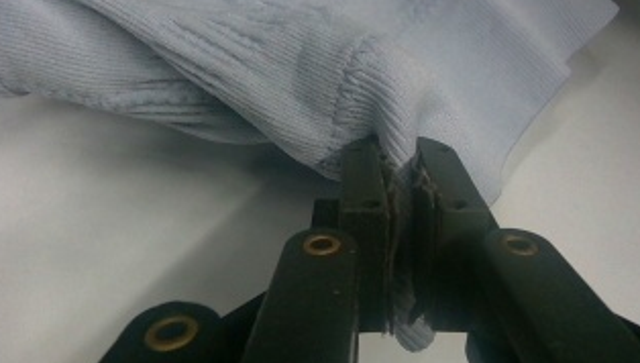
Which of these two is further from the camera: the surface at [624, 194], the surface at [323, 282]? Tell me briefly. The surface at [624, 194] is more distant.
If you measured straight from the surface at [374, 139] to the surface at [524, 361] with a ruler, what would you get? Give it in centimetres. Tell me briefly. Somewhere around 5.9 cm.
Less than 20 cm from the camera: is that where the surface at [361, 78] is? yes
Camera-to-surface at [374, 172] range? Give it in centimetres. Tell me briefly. Close to 9.1 cm.
